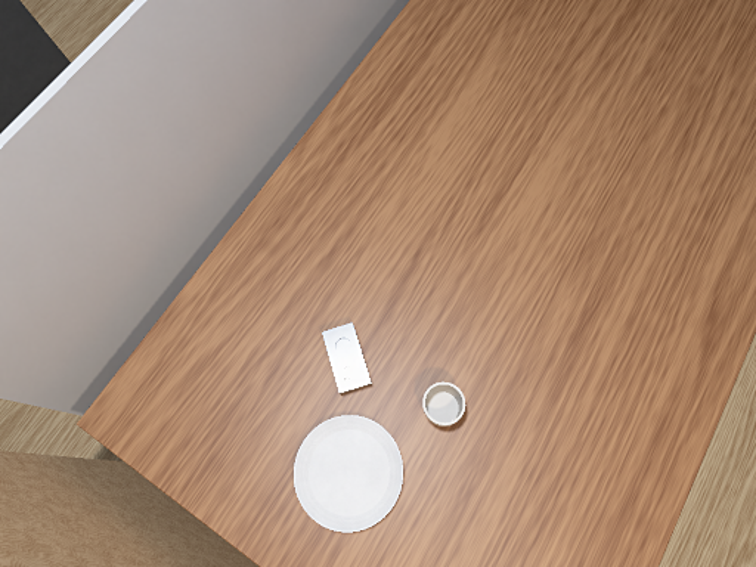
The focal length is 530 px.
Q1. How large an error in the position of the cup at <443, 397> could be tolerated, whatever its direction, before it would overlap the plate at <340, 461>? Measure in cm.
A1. 8.1 centimeters

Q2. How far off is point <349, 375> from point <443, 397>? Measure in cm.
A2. 20.4 centimeters

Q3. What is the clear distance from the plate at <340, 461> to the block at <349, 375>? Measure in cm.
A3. 4.4 centimeters

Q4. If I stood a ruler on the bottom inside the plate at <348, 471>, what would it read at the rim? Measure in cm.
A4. 1.5 centimeters

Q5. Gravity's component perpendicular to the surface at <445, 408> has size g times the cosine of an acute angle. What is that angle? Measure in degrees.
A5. 0 deg

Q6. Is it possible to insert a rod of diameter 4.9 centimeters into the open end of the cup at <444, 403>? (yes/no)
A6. yes

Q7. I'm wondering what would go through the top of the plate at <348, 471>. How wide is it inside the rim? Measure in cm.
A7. 21.5 centimeters

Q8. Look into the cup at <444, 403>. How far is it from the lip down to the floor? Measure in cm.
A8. 6.2 centimeters

